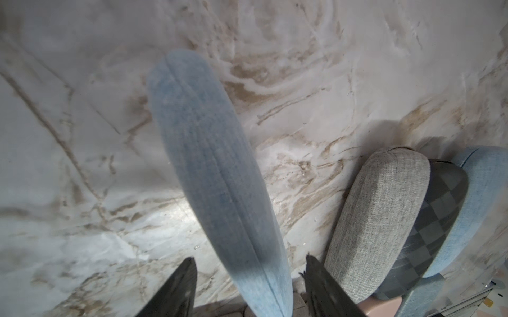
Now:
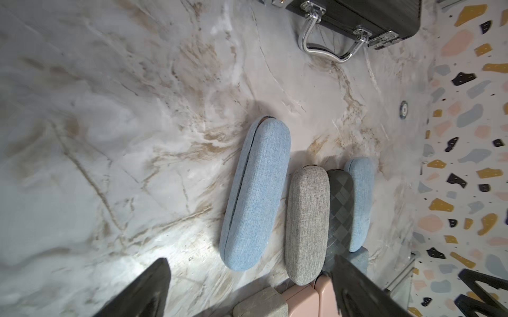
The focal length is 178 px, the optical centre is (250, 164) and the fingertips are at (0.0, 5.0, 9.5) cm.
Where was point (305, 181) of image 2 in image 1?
[391, 174]
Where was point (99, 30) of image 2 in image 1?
out of view
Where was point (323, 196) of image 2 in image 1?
[413, 203]
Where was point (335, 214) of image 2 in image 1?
[420, 230]
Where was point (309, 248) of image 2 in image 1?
[366, 270]
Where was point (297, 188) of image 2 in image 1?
[372, 182]
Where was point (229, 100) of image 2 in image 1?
[286, 2]
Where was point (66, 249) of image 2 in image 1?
[23, 211]
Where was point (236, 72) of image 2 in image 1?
out of view
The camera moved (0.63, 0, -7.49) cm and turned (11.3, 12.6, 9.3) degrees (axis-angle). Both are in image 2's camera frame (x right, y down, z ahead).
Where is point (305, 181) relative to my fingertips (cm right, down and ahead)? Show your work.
Match in image 1: (391, 174)
Lens distortion: small
With the camera's turn undone = (391, 174) rotated by (-11.3, -12.6, -9.3) degrees = (340, 189)
Parallax in x = 340 - 305 = 35 px
Pixels from centre = 340 - 250 = 90 px
Depth = (focal length · move right - pixels from centre · move ahead) / parallax = (178 · 0.63 - 90 · (-7.49)) / 35 = (112.14 - (-674.1)) / 35 = 786.24 / 35 = 22.5 cm
Right of the camera ≈ 7.0 cm
Down from the camera ≈ 2.0 cm
Offset = (right, down, depth) - fingertips = (7.0, 2.0, 22.5) - (0.0, 5.0, 9.5) = (7.0, -3.0, 13.0) cm
Is that point where the fingertips would close? no
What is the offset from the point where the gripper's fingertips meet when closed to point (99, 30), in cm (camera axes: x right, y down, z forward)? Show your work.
Match in image 1: out of view, so can't triangulate
Depth by eye ≈ 13.0 cm
Right of the camera ≈ -11.0 cm
Down from the camera ≈ -9.2 cm
Offset = (right, down, depth) - fingertips = (-11.0, -9.2, 13.0) - (0.0, 5.0, 9.5) = (-11.0, -14.2, 3.5) cm
Is that point where the fingertips would close? no
